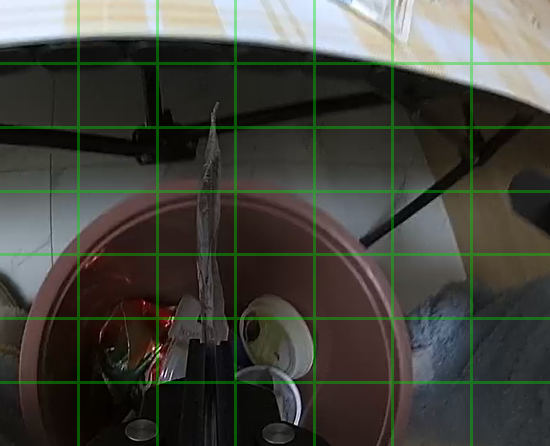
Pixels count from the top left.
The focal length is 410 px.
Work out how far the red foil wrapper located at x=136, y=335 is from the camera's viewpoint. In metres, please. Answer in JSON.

{"result_m": 0.326}

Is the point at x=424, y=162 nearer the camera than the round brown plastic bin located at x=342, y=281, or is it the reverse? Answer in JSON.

{"result": "round brown plastic bin located at x=342, y=281"}

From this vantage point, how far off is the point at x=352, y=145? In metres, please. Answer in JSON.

{"result_m": 0.839}

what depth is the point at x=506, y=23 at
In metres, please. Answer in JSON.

{"result_m": 0.261}

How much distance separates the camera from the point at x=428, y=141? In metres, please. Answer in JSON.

{"result_m": 0.912}

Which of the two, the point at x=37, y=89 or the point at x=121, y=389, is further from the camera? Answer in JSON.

{"result": "point at x=37, y=89"}

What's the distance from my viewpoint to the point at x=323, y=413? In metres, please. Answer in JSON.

{"result_m": 0.347}

